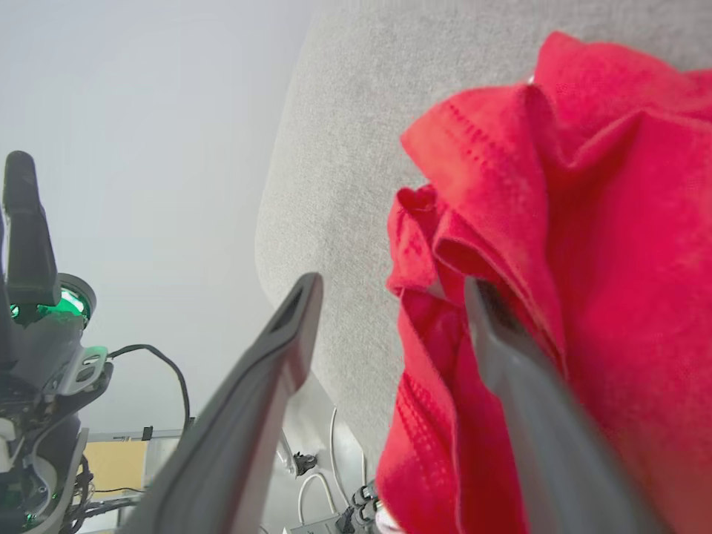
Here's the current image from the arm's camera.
Prompt: Camera distance of pixel column 282, row 216 in centimeters?
Response: 37.5 cm

Prompt: Compared to pixel column 10, row 369, how much farther from the lens is pixel column 293, row 136 in centimeters?
Response: 21.1 cm

Prompt: Is pixel column 329, row 124 nearer than 40 cm to the camera or not?
Response: Yes

Prompt: distance from pixel column 39, row 348 to pixel column 293, row 136 in centimeters?
Response: 27.6 cm

